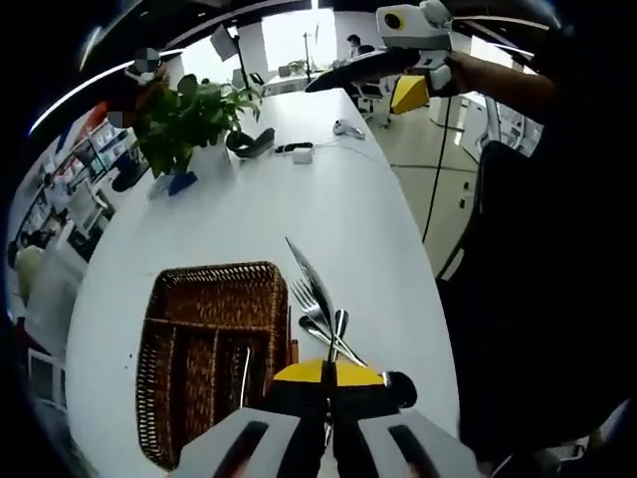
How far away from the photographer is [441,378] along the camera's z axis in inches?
8.86

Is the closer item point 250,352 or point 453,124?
point 250,352

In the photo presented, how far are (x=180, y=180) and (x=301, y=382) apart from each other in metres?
0.74

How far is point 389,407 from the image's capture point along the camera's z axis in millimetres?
61

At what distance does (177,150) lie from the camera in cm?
39.7

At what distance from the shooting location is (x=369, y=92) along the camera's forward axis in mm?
1948

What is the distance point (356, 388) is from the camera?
0.248ft

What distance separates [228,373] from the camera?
236mm

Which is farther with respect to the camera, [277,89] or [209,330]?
[277,89]

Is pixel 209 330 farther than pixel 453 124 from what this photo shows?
No

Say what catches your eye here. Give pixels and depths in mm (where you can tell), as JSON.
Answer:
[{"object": "spoon", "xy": [339, 333]}, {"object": "woven wicker tray", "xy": [214, 349], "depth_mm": 225}, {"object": "knife", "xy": [307, 271]}, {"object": "fork", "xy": [314, 314], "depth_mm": 291}, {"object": "tabletop", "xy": [299, 199], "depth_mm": 440}]

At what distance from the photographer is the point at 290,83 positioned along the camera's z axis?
2146mm

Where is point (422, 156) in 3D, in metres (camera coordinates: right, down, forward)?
(0.944, -1.045, 1.827)

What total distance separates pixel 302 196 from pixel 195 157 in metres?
0.39

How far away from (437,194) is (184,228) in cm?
168.5

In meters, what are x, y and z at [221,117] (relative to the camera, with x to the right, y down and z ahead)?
(-0.265, -0.344, 0.372)

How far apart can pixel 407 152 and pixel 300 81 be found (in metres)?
1.85

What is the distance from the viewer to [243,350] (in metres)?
0.26
